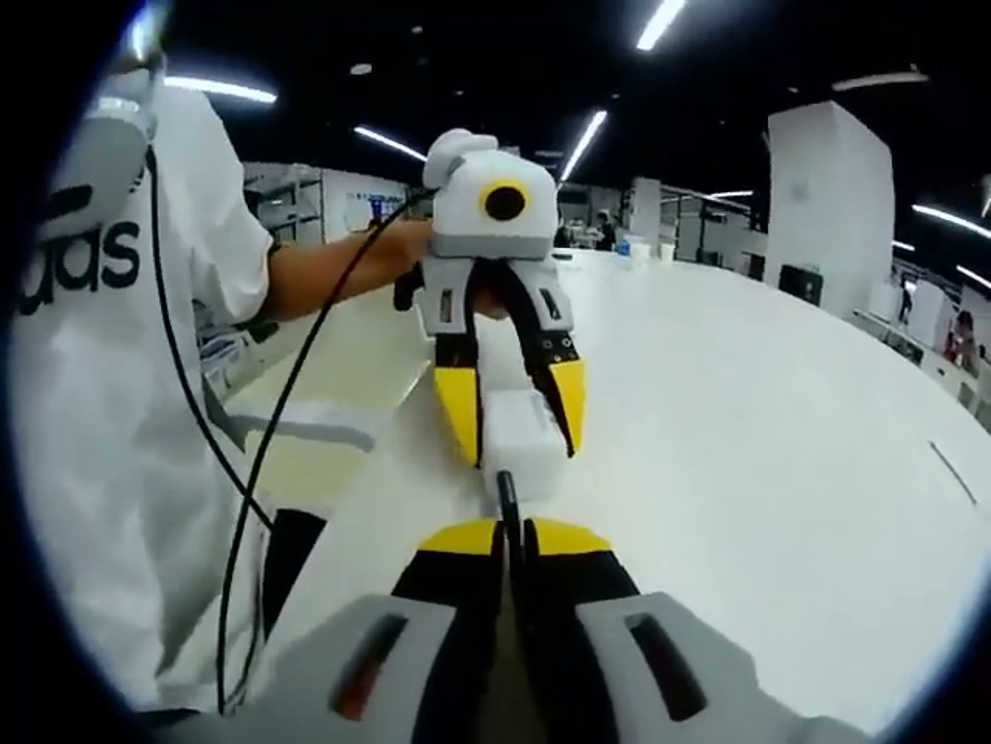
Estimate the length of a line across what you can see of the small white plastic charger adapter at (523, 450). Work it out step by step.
Physical size ≈ 5.9 cm
Endpoints: (520, 389), (526, 501)
Size in pixels = √((526 − 520)² + (501 − 389)²) = 112 px
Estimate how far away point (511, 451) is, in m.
0.144
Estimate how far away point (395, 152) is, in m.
4.676
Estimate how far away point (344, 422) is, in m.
0.346
